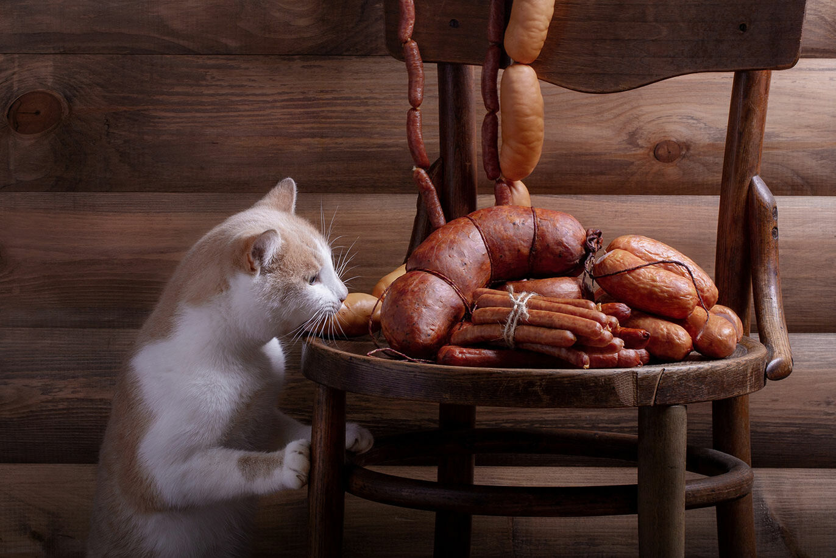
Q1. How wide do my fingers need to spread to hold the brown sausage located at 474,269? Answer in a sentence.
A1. The brown sausage located at 474,269 is roughly 2.6 in across.

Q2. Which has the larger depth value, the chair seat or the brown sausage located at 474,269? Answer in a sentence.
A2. Of the chair seat and the brown sausage located at 474,269, the one with the larger depth is the brown sausage.

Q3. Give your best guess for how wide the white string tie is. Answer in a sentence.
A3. From the image, the width of the white string tie is estimated at 0.6 in.

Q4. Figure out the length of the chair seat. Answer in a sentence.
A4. The length of the chair seat is about 14.4 in.

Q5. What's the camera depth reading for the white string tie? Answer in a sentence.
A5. The distance from the camera to the white string tie is 30.5 in.

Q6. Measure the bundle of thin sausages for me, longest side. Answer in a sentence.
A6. Measured end to end, the bundle of thin sausages is approximately 6.4 in.

